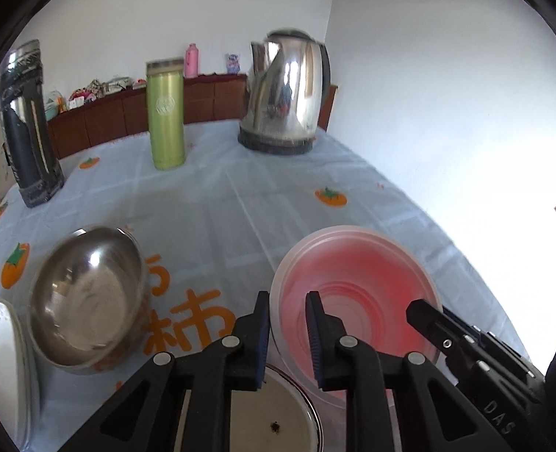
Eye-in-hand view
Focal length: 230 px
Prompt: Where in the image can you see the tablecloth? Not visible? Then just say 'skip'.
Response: x=225, y=207

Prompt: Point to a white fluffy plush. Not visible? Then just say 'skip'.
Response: skip

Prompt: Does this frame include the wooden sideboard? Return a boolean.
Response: true

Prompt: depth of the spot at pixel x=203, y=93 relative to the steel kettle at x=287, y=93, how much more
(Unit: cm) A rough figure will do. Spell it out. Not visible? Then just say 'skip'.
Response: one hundred thirty centimetres

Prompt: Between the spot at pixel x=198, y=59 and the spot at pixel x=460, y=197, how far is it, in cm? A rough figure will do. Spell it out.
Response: two hundred forty-nine centimetres

